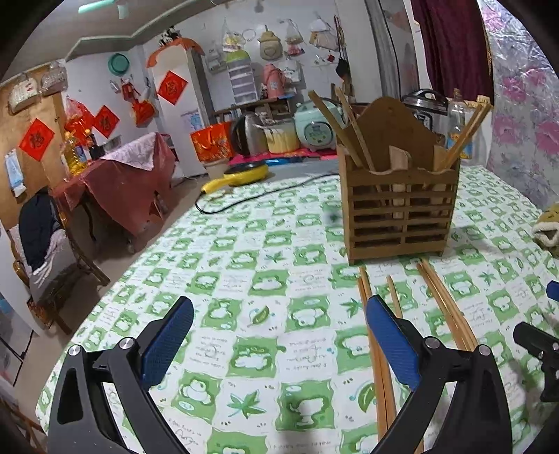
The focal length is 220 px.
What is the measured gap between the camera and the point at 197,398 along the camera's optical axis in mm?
135

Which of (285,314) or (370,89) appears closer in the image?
(285,314)

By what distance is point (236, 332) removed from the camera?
19.7 centimetres

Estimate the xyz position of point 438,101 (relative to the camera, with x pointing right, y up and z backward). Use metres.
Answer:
(0.706, 0.610, -0.615)

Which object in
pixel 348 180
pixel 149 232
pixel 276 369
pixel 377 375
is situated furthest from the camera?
pixel 149 232

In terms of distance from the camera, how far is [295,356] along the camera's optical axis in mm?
167

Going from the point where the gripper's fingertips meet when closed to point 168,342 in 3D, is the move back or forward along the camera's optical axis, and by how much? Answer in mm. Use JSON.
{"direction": "back", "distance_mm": 52}

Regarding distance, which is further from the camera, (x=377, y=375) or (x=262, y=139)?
(x=262, y=139)

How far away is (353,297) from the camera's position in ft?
0.700

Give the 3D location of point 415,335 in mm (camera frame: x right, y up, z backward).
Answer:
(56, -41, -70)

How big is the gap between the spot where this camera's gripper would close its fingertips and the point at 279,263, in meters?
0.151

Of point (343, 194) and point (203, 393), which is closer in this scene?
point (203, 393)

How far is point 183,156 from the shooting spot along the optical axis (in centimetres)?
232.9

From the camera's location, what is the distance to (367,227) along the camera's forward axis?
235mm

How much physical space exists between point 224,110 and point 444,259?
88.47 inches

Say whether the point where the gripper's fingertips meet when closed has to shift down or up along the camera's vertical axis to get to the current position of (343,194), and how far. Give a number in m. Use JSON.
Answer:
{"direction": "up", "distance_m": 0.088}

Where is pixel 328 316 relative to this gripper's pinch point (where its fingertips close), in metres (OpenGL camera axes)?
(0.047, -0.043, -0.068)

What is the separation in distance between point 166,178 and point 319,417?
207.9 cm

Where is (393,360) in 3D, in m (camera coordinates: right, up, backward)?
(0.049, -0.053, -0.073)

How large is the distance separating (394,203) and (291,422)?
23.3 cm

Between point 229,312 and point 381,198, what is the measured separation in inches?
8.05

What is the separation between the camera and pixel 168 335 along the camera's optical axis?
8.0 centimetres

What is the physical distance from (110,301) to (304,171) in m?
0.648

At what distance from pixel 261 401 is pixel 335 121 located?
24.0 centimetres

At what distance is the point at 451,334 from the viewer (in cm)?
14.1

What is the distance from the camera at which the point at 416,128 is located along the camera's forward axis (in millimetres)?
210

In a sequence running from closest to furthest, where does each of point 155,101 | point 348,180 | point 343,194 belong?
point 348,180, point 343,194, point 155,101
